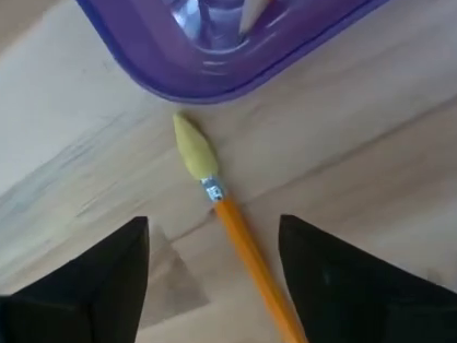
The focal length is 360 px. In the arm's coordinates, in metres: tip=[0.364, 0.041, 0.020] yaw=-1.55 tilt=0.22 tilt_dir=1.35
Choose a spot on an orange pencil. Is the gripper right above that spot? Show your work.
Orange pencil: pixel (254, 260)
Where the gripper would land: (226, 204)
Offset right in the image ≈ 0.012 m
Offset up in the image ≈ -0.022 m
Image right, in the arm's axes = (cos(yaw), sin(yaw)) = (cos(-1.55), sin(-1.55)) = (0.021, -1.000)
Image up, in the arm's axes = (-sin(yaw), cos(yaw)) = (1.000, 0.021)
Move = offset right × image right + offset up × image up = 0.012 × (0.021, -1.000) + (-0.022) × (1.000, 0.021) = (-0.022, -0.012) m
Target = tip + move = (0.364, 0.041) + (-0.022, -0.012) = (0.342, 0.029) m
Length of the move = √((-0.022)² + (-0.012)²) = 0.025 m
Lined up (within 0.02 m)? 0.025 ≥ 0.02, so no
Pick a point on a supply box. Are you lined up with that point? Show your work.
Supply box: pixel (204, 36)
Where the gripper would land: (226, 204)
Offset right in the image ≈ -0.009 m
Offset up in the image ≈ 0.058 m
Image right, in the arm's axes = (cos(yaw), sin(yaw)) = (cos(-1.55), sin(-1.55)) = (0.021, -1.000)
Image up, in the arm's axes = (-sin(yaw), cos(yaw)) = (1.000, 0.021)
Move = offset right × image right + offset up × image up = -0.009 × (0.021, -1.000) + 0.058 × (1.000, 0.021) = (0.058, 0.010) m
Target = tip + move = (0.364, 0.041) + (0.058, 0.010) = (0.422, 0.051) m
Length of the move = √(0.058² + 0.010²) = 0.059 m
Lined up (within 0.02 m)? 0.059 ≥ 0.02, so no
